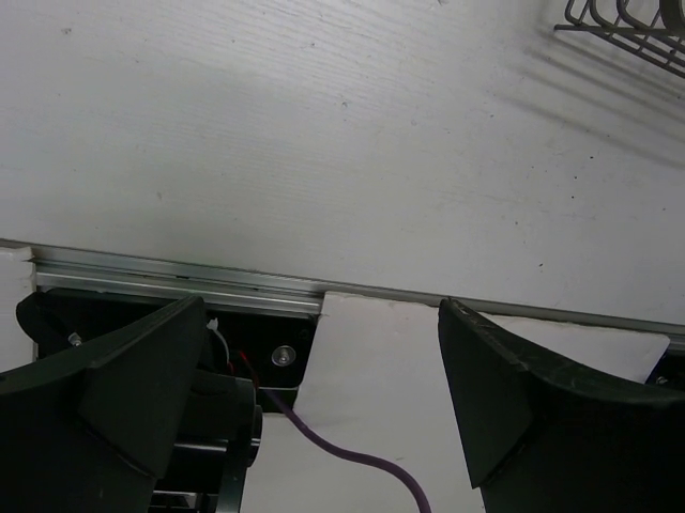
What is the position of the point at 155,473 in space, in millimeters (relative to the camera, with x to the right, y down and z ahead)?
(-48, 57, 112)

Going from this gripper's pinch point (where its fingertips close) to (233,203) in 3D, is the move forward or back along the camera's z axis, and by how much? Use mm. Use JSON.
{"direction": "forward", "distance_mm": 148}

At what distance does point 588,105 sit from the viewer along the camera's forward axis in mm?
333

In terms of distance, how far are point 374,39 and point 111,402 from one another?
0.268 metres

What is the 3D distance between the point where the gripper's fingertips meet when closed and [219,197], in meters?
0.173

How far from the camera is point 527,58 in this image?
0.306 m

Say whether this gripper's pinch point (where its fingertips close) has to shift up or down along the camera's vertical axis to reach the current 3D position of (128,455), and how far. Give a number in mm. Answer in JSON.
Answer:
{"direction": "down", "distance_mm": 29}

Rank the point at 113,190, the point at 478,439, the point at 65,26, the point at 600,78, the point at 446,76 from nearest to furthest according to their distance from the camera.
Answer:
the point at 478,439 → the point at 65,26 → the point at 113,190 → the point at 446,76 → the point at 600,78

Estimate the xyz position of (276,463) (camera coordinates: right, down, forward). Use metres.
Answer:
(-0.056, 0.195, 0.402)

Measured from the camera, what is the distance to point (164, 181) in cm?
28.0

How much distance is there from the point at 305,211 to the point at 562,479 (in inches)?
10.30

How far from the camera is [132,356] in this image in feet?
0.324

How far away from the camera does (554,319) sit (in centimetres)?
41.8

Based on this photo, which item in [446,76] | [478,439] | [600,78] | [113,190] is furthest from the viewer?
[600,78]

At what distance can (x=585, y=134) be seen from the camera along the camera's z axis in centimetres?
34.2

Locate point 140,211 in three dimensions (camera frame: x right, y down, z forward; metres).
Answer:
(-0.132, -0.034, 0.284)

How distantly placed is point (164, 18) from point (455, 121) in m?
0.206

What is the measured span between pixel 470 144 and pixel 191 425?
271 mm

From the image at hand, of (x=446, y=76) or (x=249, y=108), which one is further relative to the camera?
(x=446, y=76)

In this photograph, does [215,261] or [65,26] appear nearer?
[65,26]

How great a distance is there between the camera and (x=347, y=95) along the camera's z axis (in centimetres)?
28.7

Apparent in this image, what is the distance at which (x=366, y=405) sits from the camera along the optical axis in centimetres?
39.8

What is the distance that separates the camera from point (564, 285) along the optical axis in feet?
1.322

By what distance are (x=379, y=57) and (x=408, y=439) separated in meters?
0.357

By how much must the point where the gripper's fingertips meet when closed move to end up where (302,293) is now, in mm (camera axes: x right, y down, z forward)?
(-21, 10, 191)
